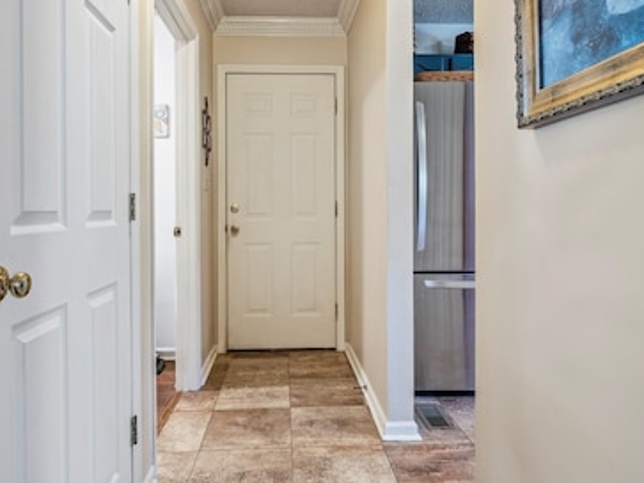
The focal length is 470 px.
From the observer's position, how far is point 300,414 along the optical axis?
2524mm

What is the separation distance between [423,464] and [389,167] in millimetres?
1292

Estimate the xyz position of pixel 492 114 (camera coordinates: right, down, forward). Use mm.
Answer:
(403, -305, 1116)

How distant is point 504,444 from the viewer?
3.60 feet

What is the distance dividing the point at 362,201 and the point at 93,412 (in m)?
1.96

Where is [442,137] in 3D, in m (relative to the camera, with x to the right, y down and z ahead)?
(0.67, -0.59, 2.62)

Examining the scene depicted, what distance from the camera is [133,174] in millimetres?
1550

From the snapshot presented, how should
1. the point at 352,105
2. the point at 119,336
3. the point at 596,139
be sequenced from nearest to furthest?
the point at 596,139 < the point at 119,336 < the point at 352,105

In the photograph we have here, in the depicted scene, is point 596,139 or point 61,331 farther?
point 61,331

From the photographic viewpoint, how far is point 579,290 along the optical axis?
0.81 metres

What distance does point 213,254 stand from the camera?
3.39 meters

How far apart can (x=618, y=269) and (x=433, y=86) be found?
6.97ft

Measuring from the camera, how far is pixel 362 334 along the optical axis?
9.57 feet

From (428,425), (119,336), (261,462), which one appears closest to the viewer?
(119,336)

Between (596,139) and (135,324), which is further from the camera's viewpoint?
(135,324)

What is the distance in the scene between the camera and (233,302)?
3602 millimetres

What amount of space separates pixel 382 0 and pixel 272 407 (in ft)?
7.20

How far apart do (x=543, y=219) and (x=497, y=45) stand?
1.42 feet

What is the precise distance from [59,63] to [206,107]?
2117mm

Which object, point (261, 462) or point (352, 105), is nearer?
point (261, 462)

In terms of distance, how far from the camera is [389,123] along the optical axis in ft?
7.16

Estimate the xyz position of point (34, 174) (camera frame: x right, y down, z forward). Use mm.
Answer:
(-615, -144, 966)

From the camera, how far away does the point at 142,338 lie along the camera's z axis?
1.70m
